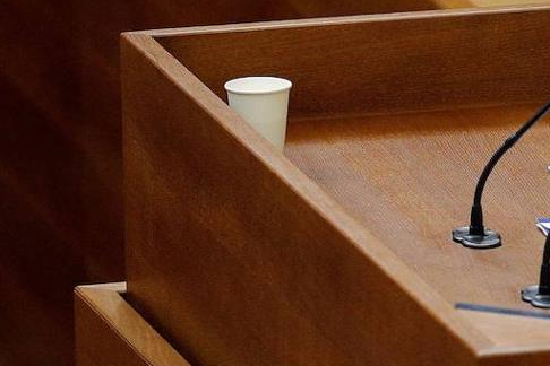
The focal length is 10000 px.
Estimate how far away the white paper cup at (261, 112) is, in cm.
991.3
